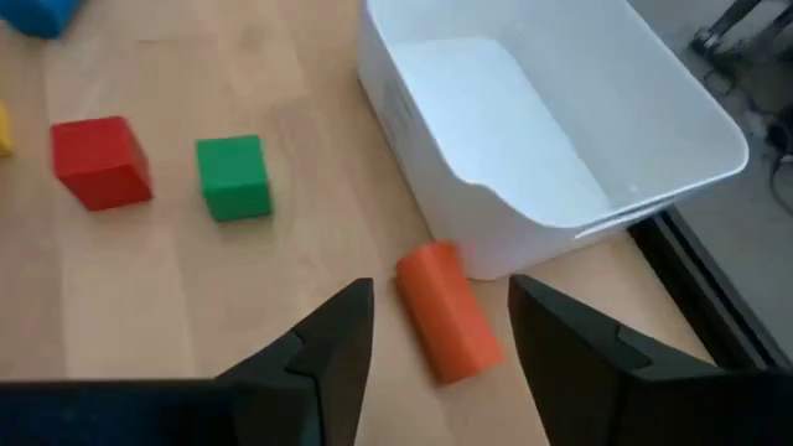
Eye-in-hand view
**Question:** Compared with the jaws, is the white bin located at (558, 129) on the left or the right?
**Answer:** right

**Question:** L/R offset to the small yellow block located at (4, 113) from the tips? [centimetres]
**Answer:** left: 21.0

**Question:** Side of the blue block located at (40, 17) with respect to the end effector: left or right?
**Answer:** left

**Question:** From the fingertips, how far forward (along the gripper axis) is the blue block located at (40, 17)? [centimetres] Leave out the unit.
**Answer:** 15.0

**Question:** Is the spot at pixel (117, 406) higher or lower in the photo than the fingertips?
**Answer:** lower

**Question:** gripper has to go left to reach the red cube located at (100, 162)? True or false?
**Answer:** true

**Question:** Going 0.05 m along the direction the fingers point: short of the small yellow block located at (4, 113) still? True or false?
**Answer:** true

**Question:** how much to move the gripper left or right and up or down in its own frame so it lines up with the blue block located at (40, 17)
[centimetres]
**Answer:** left: 20.8, up: 8.6

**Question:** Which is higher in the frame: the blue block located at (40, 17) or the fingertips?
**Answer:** the blue block located at (40, 17)

